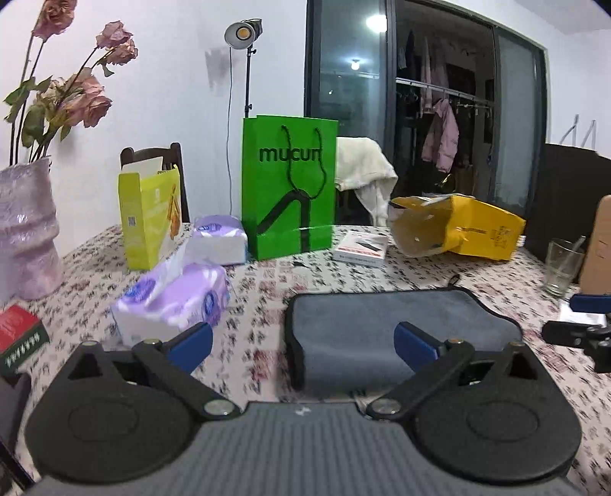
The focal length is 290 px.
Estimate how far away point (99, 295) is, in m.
0.385
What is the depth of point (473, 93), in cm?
289.4
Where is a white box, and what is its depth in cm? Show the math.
Pixel: (363, 248)
Edge pixels: (339, 244), (386, 252)
Apparent size = sqrt((386 - 339)**2 + (252 - 244)**2) = 48 px
Physical size ~ 9.7 cm
Distance = focal length * physical size / apparent size = 290 * 9.7 / 48 = 58.6 cm
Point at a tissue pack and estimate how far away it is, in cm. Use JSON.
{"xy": [185, 292], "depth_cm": 29.8}
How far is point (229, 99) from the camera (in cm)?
158.0
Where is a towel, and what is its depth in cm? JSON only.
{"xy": [363, 169], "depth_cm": 141.6}
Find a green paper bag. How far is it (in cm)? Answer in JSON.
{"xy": [287, 153], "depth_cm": 49.9}
